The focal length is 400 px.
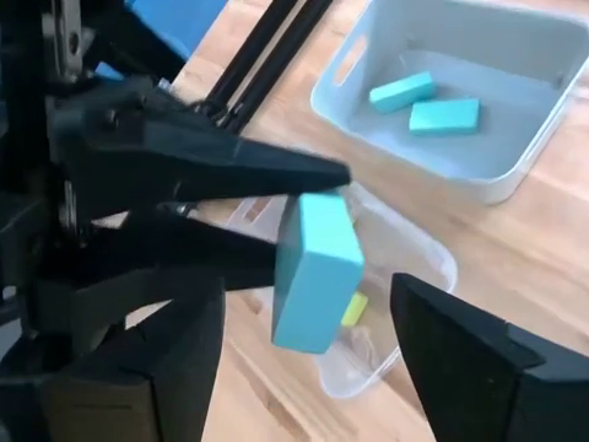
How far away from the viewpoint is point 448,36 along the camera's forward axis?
390mm

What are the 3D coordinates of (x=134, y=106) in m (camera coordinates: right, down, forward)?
(-0.047, -0.034, 0.115)

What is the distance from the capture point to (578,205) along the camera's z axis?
33.3cm

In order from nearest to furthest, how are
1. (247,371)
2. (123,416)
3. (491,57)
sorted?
(123,416) → (491,57) → (247,371)

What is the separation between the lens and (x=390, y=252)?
39.2cm

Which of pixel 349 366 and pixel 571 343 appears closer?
pixel 571 343

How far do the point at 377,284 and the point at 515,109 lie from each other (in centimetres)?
20.4

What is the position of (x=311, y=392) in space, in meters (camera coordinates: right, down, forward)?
(0.016, 0.168, 0.390)

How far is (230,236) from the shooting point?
0.148 metres

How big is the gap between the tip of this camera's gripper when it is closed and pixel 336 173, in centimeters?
3.5

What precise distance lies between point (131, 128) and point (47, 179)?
0.030m

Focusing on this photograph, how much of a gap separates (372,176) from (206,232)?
30.3cm

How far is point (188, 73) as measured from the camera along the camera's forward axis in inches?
24.10

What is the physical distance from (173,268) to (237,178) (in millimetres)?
39

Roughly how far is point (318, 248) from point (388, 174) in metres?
0.340

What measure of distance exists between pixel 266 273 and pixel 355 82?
34.1 centimetres

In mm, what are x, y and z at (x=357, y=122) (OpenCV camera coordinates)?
(69, -109, 445)

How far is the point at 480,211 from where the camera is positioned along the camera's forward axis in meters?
0.366

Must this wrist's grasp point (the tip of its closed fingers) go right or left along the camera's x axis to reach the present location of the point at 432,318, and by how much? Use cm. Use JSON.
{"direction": "right", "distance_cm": 2.4}

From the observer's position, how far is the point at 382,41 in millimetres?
419

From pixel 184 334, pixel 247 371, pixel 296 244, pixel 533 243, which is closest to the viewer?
pixel 184 334

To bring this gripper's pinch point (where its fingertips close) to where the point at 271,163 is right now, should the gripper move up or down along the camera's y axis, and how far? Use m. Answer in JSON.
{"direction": "up", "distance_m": 0.035}

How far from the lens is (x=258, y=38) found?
54.5cm

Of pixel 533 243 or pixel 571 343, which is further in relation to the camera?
pixel 533 243

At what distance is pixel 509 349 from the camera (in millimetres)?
67

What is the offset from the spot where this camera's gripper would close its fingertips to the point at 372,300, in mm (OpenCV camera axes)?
(69, 57, 277)
